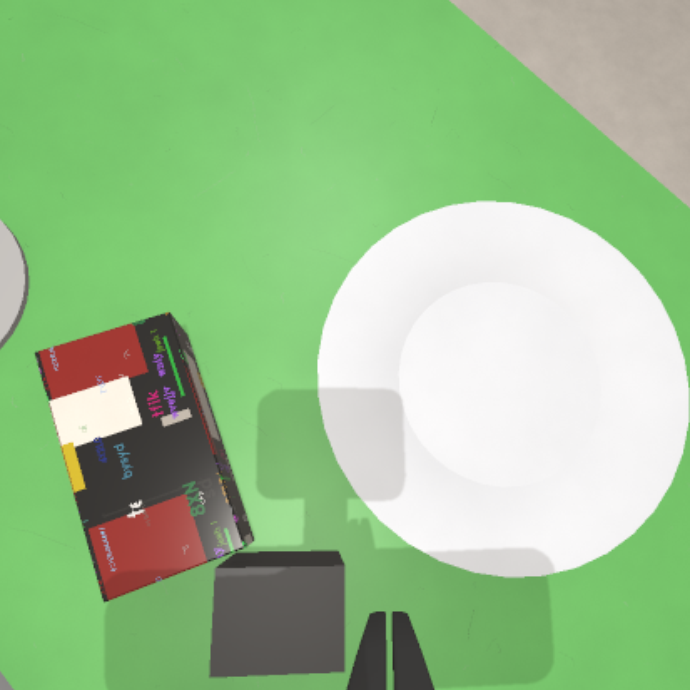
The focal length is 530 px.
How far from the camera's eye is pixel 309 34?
322 mm

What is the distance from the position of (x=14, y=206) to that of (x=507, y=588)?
309 millimetres

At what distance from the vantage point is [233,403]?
0.26 m

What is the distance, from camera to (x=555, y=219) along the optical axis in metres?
0.28

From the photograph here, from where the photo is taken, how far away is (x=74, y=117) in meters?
0.30

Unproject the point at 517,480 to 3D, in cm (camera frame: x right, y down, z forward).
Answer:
(8.5, 6.7, 25.4)

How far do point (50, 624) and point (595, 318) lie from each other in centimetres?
29.7

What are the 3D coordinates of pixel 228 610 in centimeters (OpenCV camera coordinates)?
(-4.2, 9.5, 18.6)

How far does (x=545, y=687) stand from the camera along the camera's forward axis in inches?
9.15

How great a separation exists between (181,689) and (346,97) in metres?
0.31

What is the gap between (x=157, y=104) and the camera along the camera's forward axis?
0.995 feet

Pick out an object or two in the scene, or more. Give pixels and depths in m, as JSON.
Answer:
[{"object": "box", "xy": [142, 453], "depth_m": 0.217}, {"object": "plate", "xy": [503, 390], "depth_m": 0.267}, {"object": "block", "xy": [278, 613], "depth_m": 0.186}]

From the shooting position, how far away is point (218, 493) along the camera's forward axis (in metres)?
0.21

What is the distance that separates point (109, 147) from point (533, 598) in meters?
0.31

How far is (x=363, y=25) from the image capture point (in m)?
0.33
